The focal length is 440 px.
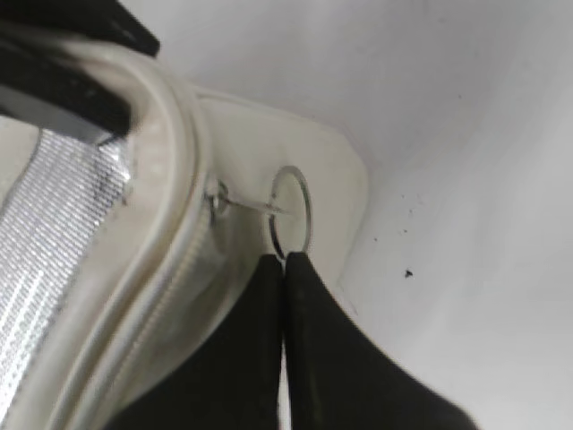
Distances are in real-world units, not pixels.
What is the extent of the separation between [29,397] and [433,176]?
0.164m

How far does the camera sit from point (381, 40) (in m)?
0.208

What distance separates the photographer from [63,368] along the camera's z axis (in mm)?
98

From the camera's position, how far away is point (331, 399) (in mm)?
60

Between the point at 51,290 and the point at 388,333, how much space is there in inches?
5.67

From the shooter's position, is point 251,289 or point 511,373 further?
point 511,373

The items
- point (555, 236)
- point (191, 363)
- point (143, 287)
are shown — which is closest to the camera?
point (191, 363)

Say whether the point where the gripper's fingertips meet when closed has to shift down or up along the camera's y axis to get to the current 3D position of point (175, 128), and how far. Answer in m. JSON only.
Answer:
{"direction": "up", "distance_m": 0.040}

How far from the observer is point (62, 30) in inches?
3.65

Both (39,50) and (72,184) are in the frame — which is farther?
(72,184)

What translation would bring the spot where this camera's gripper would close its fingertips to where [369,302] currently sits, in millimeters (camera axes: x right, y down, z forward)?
(39, 23, 83)

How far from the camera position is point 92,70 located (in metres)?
0.093

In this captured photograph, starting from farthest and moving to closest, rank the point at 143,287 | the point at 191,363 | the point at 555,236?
the point at 555,236 > the point at 143,287 > the point at 191,363

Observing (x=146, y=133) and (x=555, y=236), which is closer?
(x=146, y=133)

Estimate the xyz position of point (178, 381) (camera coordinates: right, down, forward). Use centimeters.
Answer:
(-1.7, 2.7, 6.7)

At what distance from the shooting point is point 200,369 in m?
0.070

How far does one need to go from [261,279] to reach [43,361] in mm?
53

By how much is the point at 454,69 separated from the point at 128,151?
150 millimetres

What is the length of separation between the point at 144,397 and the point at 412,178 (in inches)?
6.31

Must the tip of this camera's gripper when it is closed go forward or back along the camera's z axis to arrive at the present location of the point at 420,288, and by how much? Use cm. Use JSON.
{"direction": "forward", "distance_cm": 7.4}

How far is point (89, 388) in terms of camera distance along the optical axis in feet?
0.320

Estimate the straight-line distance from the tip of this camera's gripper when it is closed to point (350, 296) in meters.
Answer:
0.094

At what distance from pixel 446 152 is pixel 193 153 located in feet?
0.435

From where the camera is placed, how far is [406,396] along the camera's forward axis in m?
0.061

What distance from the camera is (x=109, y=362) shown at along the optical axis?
0.097m

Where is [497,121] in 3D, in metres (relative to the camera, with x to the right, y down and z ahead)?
(0.087, -0.032, 0.185)

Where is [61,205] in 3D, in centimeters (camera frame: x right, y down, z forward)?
(-5.7, 0.2, 11.1)
